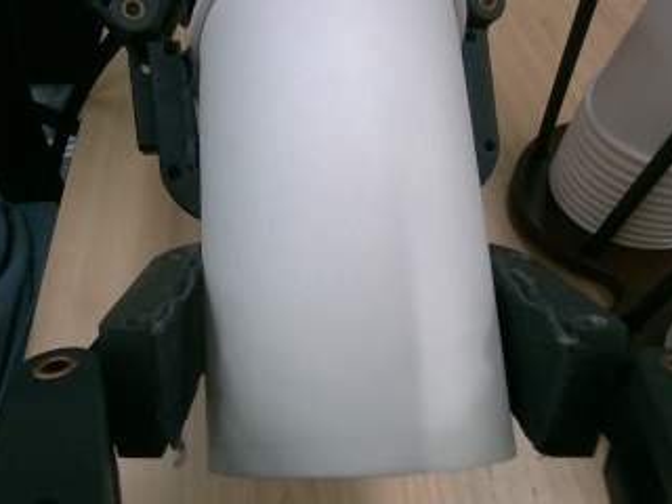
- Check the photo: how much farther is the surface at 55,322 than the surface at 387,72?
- 155 mm
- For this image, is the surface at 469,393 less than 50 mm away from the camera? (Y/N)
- N
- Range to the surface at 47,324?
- 226 mm
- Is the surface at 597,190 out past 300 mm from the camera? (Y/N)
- N
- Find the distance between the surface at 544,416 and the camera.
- 67 mm
